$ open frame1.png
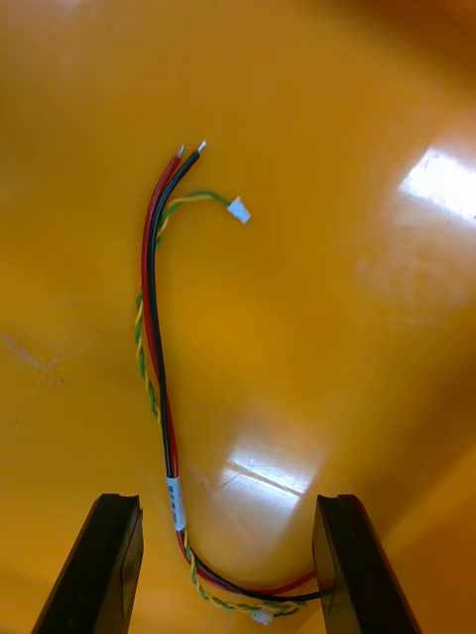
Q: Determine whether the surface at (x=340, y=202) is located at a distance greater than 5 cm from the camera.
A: Yes.
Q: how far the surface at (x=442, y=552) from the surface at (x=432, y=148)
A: About 12.6 cm.
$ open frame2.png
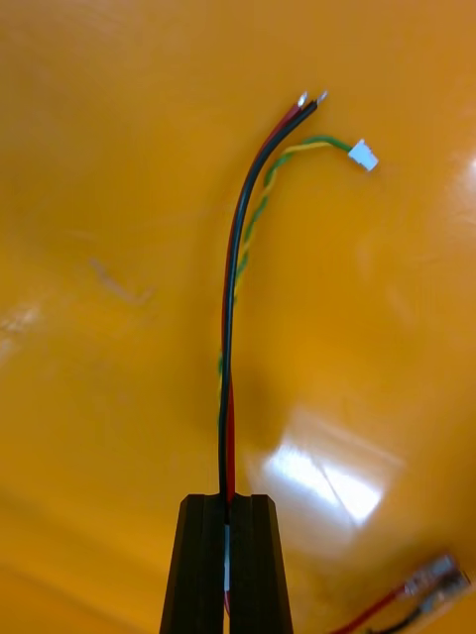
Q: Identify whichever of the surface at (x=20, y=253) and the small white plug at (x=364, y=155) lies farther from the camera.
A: The surface at (x=20, y=253).
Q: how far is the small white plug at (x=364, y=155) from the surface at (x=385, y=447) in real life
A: About 7.8 cm.
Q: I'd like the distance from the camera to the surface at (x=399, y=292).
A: About 9.4 cm.
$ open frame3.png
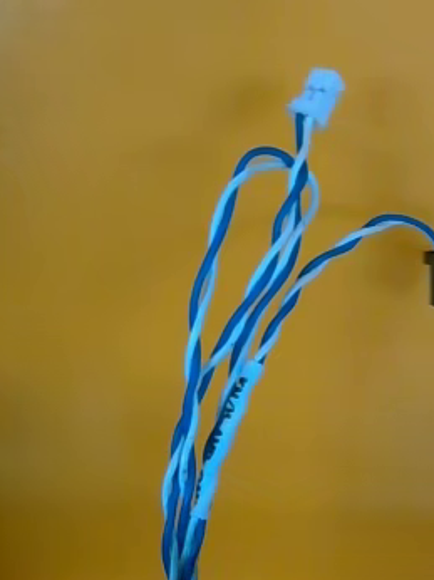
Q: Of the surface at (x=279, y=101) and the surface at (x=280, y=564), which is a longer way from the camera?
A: The surface at (x=280, y=564).
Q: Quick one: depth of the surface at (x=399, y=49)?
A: About 11.6 cm.
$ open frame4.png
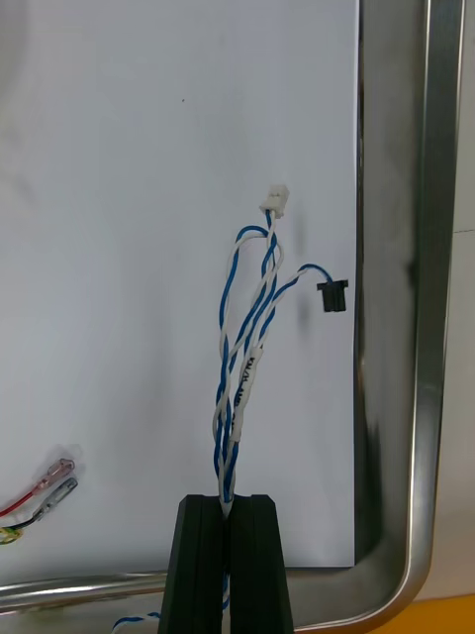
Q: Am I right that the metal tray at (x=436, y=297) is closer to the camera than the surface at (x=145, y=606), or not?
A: Yes.
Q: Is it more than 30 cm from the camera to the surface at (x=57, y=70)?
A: No.
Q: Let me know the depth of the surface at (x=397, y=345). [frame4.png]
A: About 14.3 cm.
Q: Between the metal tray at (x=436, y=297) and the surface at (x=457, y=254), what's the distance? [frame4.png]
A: About 4.3 cm.
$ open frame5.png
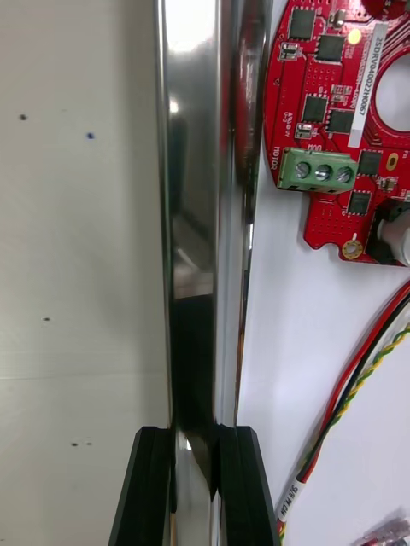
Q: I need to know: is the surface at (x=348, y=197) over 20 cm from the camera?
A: No.
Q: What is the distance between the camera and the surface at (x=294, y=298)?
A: About 12.9 cm.
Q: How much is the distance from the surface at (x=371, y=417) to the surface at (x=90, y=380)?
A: About 12.8 cm.
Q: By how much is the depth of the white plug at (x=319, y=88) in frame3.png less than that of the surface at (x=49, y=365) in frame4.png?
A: 3.7 cm.
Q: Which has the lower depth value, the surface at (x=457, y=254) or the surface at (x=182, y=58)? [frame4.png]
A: The surface at (x=182, y=58).
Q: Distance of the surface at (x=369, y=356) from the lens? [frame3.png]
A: About 13.8 cm.
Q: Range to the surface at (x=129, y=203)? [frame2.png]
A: About 9.6 cm.
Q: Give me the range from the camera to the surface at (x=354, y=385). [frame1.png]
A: About 12.1 cm.
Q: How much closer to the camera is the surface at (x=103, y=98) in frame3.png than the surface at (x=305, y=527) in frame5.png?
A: 5.7 cm.
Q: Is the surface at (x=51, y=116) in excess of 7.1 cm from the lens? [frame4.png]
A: Yes.
